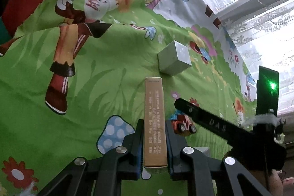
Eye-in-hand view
Give me the width of the tan box at (155, 123), please. (Unit: inches)
Answer:
0.6in.
Please tell me the depth of the tan box at (155, 123) as seen from the camera.
[a] 7.8in [b] 16.3in [c] 34.2in [d] 3.7in
Answer:
d
